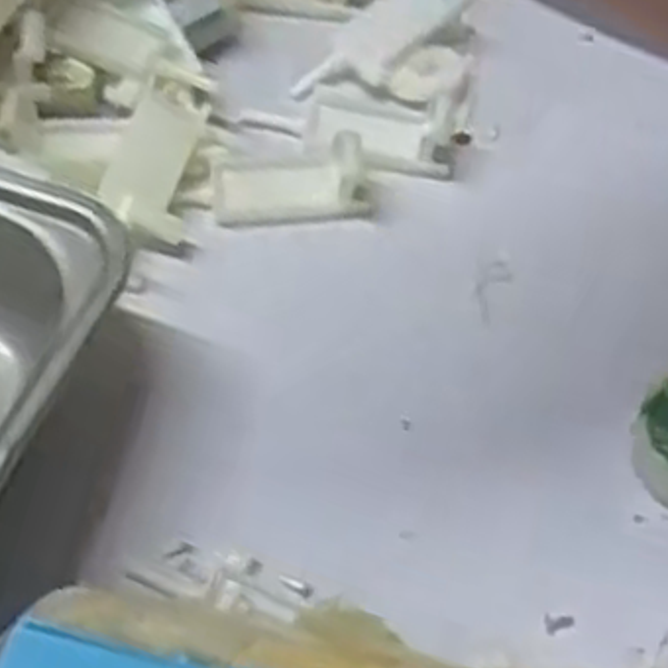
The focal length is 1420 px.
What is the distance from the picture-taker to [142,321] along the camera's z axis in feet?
1.187

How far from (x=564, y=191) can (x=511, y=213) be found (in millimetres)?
21

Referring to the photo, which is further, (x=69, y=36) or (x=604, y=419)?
(x=69, y=36)

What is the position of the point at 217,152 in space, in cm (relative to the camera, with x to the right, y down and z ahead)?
(-3.1, -4.9, 38.4)

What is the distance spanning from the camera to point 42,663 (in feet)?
0.821

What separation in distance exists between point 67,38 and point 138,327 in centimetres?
8.4

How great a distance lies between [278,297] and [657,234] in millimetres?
107

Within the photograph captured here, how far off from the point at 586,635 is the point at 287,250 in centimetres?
12.6

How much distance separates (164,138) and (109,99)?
0.021m

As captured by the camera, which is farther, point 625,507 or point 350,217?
point 350,217

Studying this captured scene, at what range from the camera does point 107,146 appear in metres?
0.379

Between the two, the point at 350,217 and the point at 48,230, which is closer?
the point at 48,230

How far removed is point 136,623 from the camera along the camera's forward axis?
10.81 inches

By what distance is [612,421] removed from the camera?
0.348 m

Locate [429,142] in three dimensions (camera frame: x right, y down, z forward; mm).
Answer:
(26, -51, 381)

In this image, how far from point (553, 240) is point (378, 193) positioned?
0.049m

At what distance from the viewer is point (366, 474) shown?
335mm

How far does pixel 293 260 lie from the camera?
37.1cm

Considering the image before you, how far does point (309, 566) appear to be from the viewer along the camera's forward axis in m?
0.322

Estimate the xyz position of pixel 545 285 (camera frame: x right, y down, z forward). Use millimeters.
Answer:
(56, -13, 373)

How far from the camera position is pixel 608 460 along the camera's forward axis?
342mm
